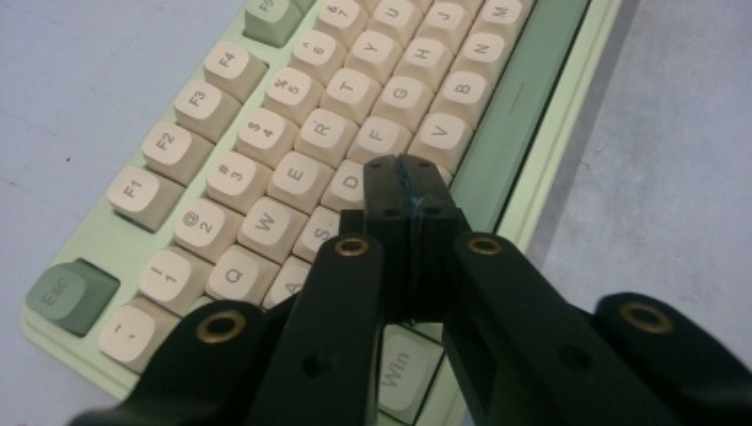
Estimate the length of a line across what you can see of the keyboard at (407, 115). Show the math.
Physical size: about 20.6 cm
Edges: (68, 242), (603, 43)
Size in pixels = sqrt((603 - 68)^2 + (242 - 43)^2) = 571 px
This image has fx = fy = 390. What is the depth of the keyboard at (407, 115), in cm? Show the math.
Depth = focal length * physical size / size in pixels = 390 * 20.6 / 571 = 14.1 cm
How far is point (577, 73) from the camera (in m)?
0.139
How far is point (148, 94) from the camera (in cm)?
19.4
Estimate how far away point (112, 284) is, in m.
0.124
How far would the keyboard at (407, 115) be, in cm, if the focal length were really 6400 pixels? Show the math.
Depth = focal length * physical size / size in pixels = 6400 * 20.6 / 571 = 230.9 cm
